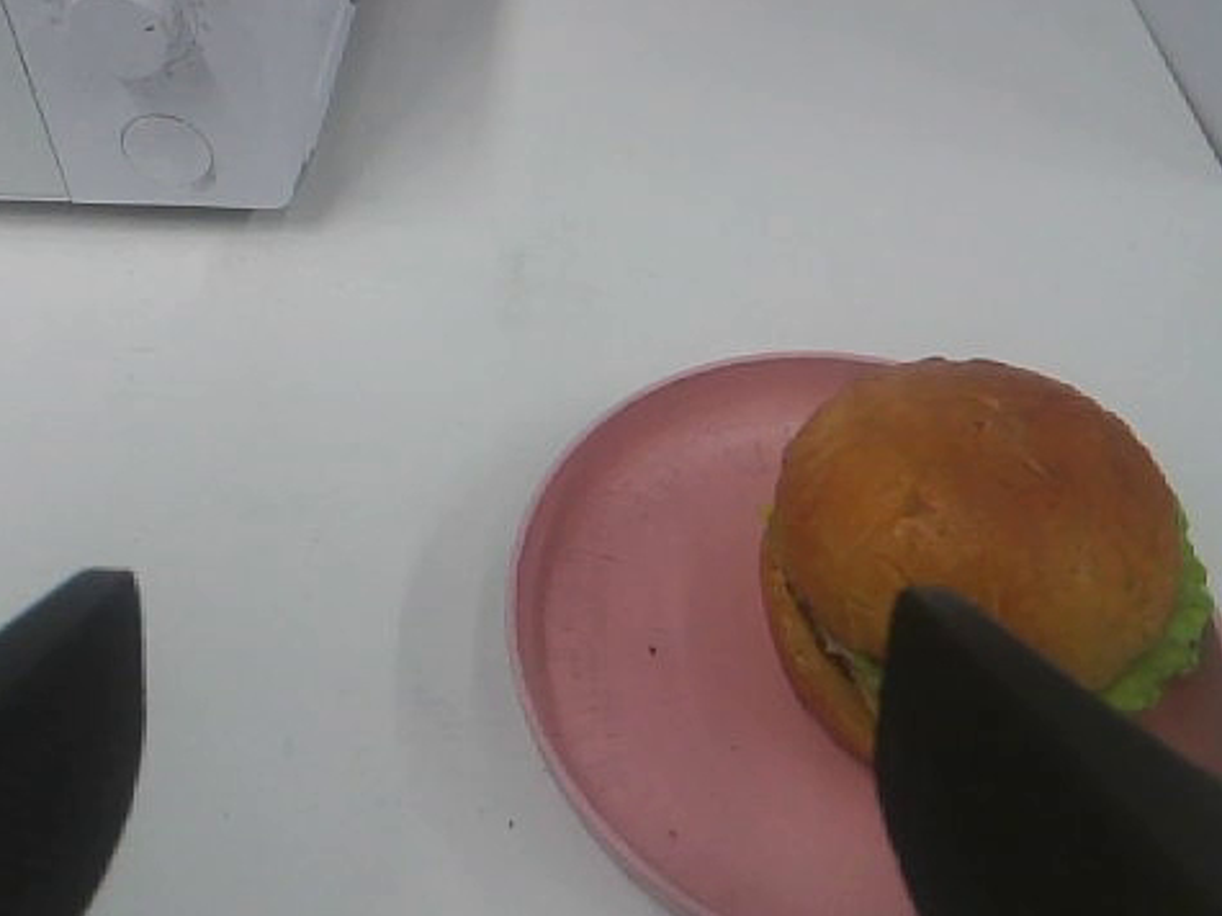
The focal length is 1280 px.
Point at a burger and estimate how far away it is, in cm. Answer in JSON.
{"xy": [976, 523], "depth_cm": 32.2}
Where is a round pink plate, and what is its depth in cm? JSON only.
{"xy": [603, 639], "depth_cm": 40.6}
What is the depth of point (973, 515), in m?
0.322
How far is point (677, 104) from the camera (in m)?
0.604
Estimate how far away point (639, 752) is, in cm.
38.0
